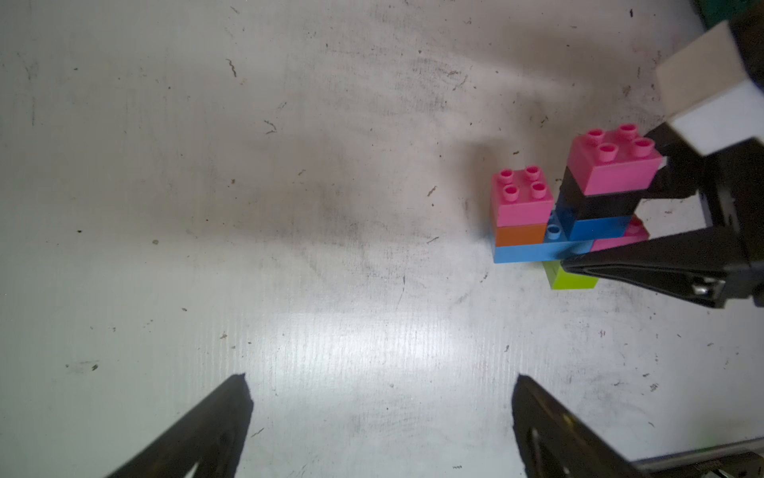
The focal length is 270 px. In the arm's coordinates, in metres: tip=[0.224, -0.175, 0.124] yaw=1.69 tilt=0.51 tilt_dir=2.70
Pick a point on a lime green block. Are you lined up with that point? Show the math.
Lime green block: at (563, 281)
Where the gripper would land: (339, 302)
Offset right in the image ≈ 0.186 m
Offset up in the image ≈ 0.010 m
Image right, in the arm's axes = (cos(yaw), sin(yaw)) = (cos(1.69), sin(1.69)) = (-0.119, 0.993)
Image up, in the arm's axes = (-sin(yaw), cos(yaw)) = (-0.993, -0.119)
Move = offset right × image right + offset up × image up = 0.186 × (-0.119, 0.993) + 0.010 × (-0.993, -0.119) = (-0.032, 0.184) m
New position = tip + move = (0.224, -0.175) + (-0.032, 0.184) = (0.192, 0.009) m
Distance to move = √((-0.032)² + 0.184²) = 0.187 m
Lined up (within 0.02 m)? 0.187 ≥ 0.02, so no
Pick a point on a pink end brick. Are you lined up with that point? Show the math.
Pink end brick: at (614, 160)
Where the gripper would land: (339, 302)
Offset right in the image ≈ 0.155 m
Offset up in the image ≈ 0.091 m
Image right, in the arm's axes = (cos(yaw), sin(yaw)) = (cos(1.69), sin(1.69)) = (-0.119, 0.993)
Image up, in the arm's axes = (-sin(yaw), cos(yaw)) = (-0.993, -0.119)
Move = offset right × image right + offset up × image up = 0.155 × (-0.119, 0.993) + 0.091 × (-0.993, -0.119) = (-0.109, 0.143) m
New position = tip + move = (0.224, -0.175) + (-0.109, 0.143) = (0.115, -0.032) m
Distance to move = √((-0.109)² + 0.143²) = 0.180 m
Lined up (within 0.02 m)? 0.180 ≥ 0.02, so no
